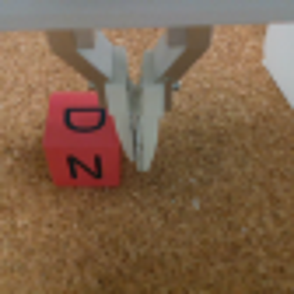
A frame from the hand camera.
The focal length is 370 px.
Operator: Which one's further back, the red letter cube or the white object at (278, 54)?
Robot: The white object.
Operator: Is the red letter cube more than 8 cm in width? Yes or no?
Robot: No.
